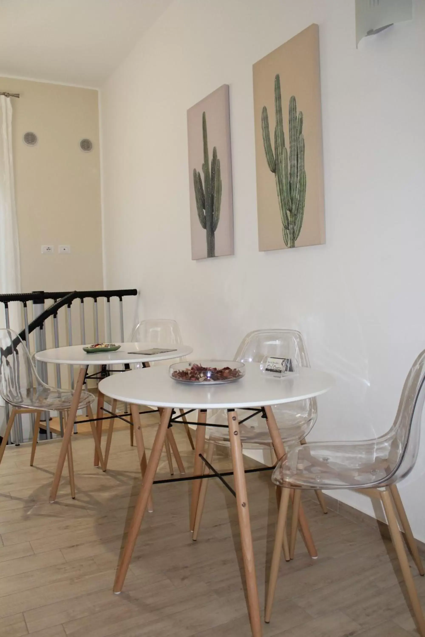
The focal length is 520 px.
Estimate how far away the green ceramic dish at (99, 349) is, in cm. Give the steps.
Opposite edges: (83, 350), (121, 347)
True size ≈ 19.4 cm
Size in the image = √((121 − 83)² + (350 − 347)²) = 38 px
Distance from the camera = focal length × true size ÷ size in the image = 520 × 19.4 ÷ 38 = 265.5 cm
